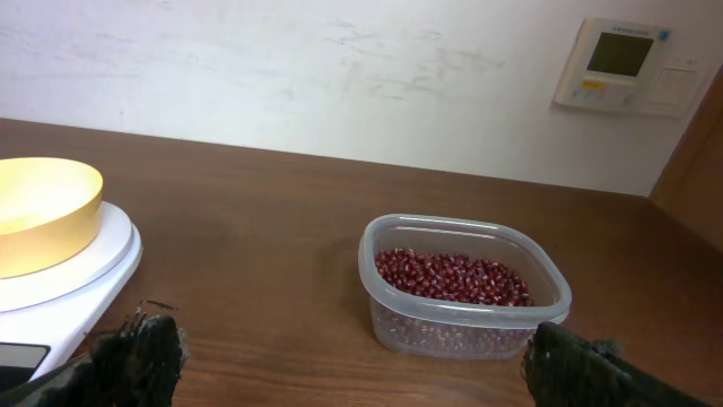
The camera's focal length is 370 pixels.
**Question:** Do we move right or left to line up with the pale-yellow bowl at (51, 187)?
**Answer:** left

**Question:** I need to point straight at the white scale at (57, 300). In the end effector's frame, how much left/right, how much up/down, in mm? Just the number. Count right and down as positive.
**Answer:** [-221, 104]

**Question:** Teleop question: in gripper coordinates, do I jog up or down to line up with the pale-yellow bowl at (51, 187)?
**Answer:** down

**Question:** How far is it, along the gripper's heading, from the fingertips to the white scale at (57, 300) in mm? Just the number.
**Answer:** 139

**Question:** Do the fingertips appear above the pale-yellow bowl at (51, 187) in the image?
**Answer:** no

